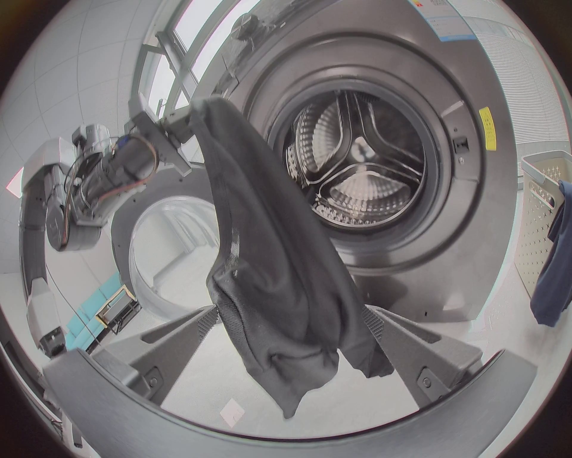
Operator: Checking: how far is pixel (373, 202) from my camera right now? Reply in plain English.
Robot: It's about 50.2 centimetres away.
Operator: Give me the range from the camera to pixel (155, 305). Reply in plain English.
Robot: It's roughly 31.2 centimetres from the lens.
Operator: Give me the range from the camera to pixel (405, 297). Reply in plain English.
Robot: Around 29.9 centimetres.
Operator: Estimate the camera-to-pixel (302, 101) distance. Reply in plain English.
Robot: Close to 20.0 centimetres.
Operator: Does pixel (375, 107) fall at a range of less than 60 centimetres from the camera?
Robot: yes
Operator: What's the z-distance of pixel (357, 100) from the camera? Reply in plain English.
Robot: It's roughly 35.2 centimetres from the lens.
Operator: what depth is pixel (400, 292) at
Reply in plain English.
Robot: Around 30.0 centimetres.
